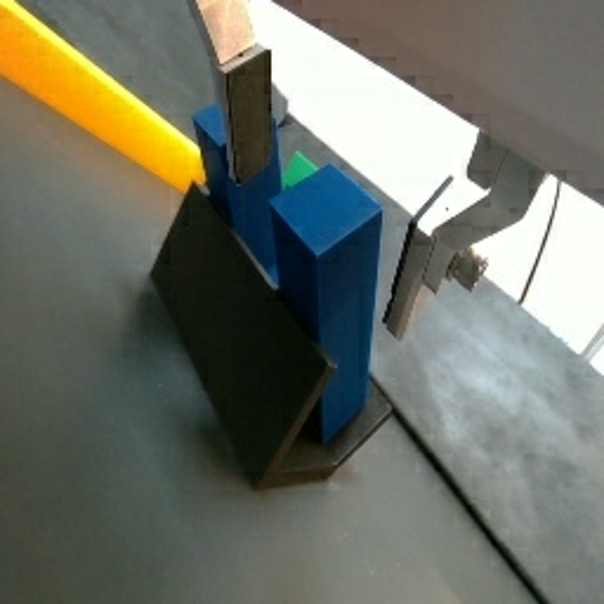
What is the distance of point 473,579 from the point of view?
0.222 metres

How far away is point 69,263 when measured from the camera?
16.6 centimetres

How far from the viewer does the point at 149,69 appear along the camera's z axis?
0.450 metres

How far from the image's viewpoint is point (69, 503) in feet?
0.304

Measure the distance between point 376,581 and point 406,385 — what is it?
0.223 m

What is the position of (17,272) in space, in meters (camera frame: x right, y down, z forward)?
(-0.105, -0.009, 0.138)

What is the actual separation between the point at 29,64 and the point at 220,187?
0.713ft

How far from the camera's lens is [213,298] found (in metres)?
0.177

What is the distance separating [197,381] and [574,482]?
32.5cm

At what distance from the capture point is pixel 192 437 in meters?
0.141

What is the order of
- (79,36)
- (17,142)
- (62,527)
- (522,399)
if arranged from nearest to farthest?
(62,527) → (17,142) → (522,399) → (79,36)

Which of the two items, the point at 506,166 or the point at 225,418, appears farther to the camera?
the point at 225,418

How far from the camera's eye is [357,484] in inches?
8.09

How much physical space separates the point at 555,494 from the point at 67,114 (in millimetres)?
472

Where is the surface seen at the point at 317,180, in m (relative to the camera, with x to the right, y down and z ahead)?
(0.010, -0.040, 0.161)

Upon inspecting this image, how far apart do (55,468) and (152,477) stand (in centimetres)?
2.8

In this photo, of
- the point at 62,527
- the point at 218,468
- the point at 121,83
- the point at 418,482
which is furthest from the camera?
the point at 121,83

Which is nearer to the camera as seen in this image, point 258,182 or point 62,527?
point 62,527

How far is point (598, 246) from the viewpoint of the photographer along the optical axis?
0.464 meters

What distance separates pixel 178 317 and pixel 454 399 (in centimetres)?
27.5

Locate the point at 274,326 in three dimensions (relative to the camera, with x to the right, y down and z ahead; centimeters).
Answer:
(-0.8, 0.7, 15.2)

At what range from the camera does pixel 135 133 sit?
0.346 m

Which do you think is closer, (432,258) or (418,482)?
(432,258)
